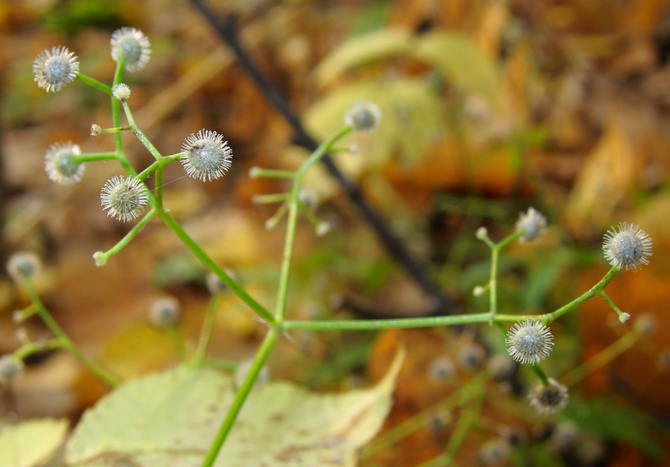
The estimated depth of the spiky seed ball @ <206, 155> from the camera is 55 millimeters.
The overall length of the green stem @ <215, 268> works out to 11 millimeters.
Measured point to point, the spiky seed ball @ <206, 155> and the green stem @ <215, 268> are 10 millimeters apart.
